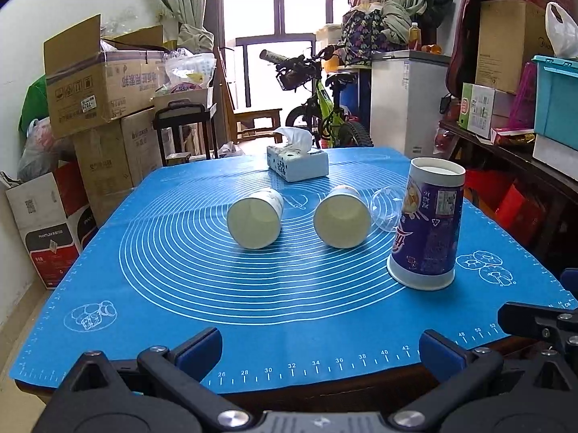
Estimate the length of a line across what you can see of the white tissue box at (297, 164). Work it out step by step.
Real span ~ 6.7 cm
Edges: (297, 148), (297, 181)
Span in the image = 181 - 148 = 33 px
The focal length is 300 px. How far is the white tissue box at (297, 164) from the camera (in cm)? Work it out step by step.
Distance = focal length * real span / span in the image = 300 * 6.7 / 33 = 60.9 cm
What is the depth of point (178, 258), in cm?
37.2
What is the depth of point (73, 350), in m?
0.227
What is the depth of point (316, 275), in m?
0.341
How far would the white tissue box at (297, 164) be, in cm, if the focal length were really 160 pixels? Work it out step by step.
Distance = focal length * real span / span in the image = 160 * 6.7 / 33 = 32.5 cm
